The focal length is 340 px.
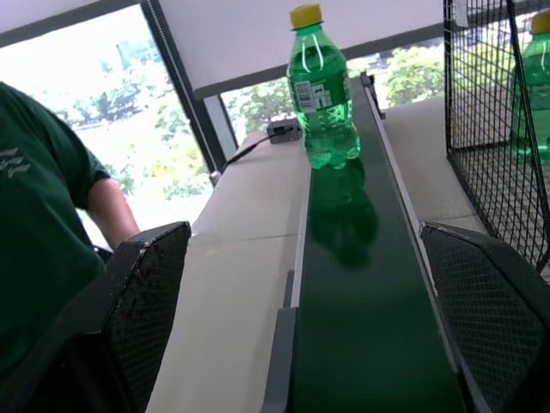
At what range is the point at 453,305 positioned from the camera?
85mm

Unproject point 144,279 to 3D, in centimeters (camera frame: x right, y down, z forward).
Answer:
(-2.7, 1.5, 7.0)

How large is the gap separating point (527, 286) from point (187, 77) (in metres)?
0.89

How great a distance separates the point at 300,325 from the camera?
0.665 ft

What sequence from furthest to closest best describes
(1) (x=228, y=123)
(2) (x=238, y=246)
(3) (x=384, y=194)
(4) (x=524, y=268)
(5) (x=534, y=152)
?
(1) (x=228, y=123)
(2) (x=238, y=246)
(3) (x=384, y=194)
(5) (x=534, y=152)
(4) (x=524, y=268)

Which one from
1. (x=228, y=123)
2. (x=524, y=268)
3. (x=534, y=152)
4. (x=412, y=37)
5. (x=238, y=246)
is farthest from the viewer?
(x=228, y=123)

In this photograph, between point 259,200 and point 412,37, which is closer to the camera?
point 259,200

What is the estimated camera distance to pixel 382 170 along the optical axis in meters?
0.34

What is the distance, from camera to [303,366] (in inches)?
7.11

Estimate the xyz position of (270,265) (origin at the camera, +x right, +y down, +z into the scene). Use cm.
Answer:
(-0.7, 6.5, 38.4)

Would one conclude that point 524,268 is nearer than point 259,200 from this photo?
Yes

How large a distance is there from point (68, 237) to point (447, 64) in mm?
633

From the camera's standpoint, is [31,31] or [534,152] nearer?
[534,152]

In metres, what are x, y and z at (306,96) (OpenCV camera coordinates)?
(0.029, -0.108, 0.329)

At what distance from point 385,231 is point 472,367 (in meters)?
0.18

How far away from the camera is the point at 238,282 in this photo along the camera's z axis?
376 mm

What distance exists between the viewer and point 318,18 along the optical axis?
31.1 cm

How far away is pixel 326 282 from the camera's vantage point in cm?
22.5

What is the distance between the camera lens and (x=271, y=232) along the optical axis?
1.424 ft

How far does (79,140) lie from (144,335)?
30.41 inches

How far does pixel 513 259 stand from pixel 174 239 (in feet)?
0.25

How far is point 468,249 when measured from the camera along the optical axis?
7.7cm

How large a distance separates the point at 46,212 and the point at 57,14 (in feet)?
2.05
